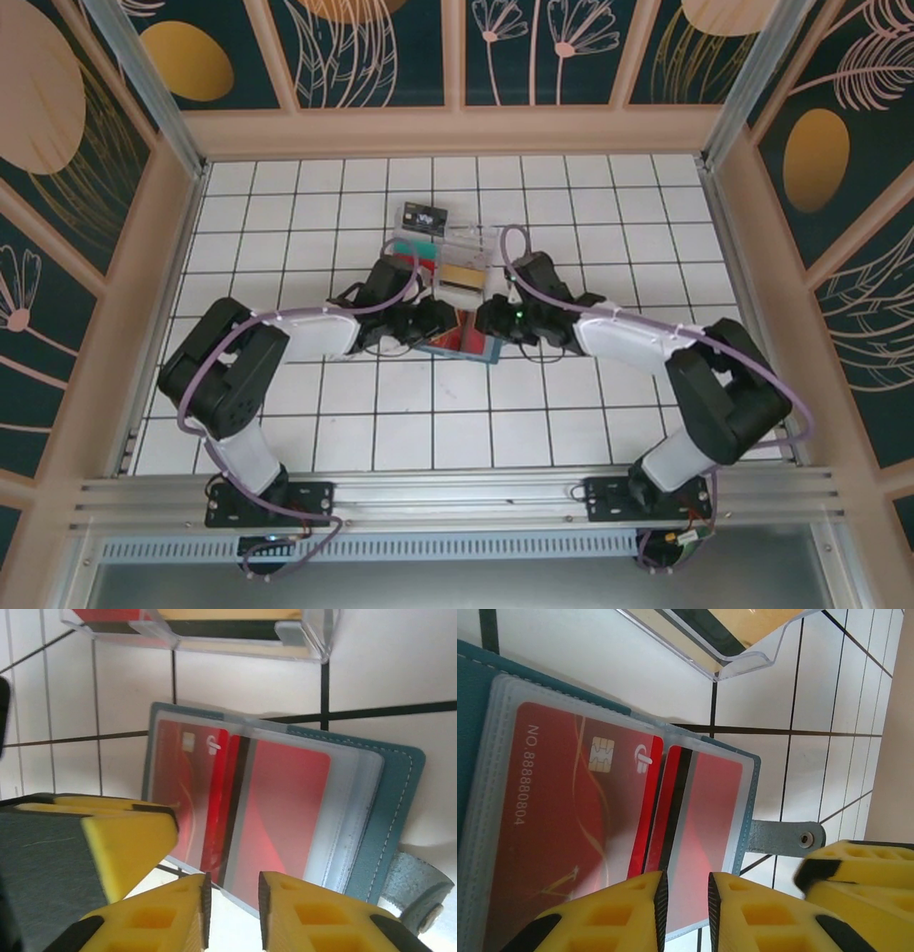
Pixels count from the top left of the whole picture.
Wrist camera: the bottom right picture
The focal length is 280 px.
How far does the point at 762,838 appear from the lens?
180 millimetres

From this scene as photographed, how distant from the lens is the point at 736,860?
0.17 m

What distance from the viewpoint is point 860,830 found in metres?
0.50

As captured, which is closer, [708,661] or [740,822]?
[708,661]

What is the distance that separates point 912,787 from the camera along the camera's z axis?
0.53 meters

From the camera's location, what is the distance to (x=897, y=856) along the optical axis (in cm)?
13.1

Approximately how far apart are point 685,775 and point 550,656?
0.07 metres

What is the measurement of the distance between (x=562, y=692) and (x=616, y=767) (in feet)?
0.09

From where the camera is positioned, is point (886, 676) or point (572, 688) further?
point (886, 676)

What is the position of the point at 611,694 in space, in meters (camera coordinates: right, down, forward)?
(-0.027, -0.032, 0.105)

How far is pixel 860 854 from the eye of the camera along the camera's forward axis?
0.446 feet

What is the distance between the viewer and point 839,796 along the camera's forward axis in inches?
14.14

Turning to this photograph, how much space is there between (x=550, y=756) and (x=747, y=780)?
11.0 cm

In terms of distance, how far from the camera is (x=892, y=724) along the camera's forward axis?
53.2 cm

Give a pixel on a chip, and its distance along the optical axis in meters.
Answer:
[579, 824], 0.090 meters

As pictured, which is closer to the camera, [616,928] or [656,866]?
[616,928]

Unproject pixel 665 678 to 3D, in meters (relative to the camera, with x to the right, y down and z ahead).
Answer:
(-0.008, -0.045, 0.122)

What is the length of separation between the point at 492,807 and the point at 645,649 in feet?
0.26
